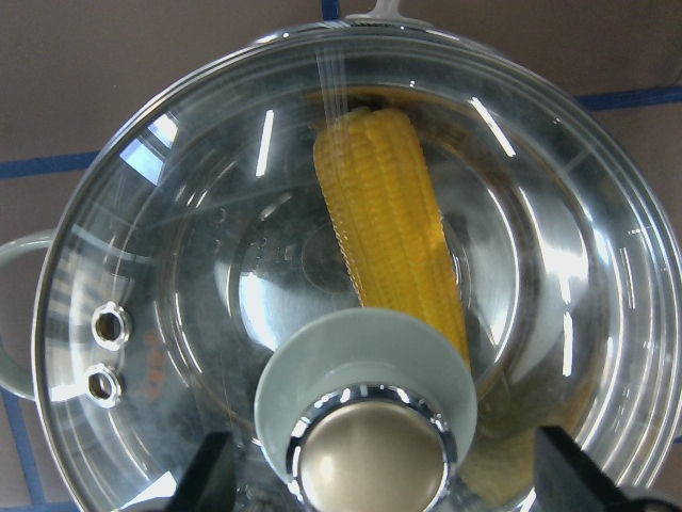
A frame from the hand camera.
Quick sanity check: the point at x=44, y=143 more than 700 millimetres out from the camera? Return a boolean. false
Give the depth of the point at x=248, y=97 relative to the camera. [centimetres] Looks like 17.8 centimetres.
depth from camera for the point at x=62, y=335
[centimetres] Somewhere near 18.6 centimetres.
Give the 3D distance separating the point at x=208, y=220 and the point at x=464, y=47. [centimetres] roughly 14.2 centimetres
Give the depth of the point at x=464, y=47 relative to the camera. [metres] It's 0.170 metres away.
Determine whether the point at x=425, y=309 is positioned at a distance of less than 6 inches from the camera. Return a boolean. false
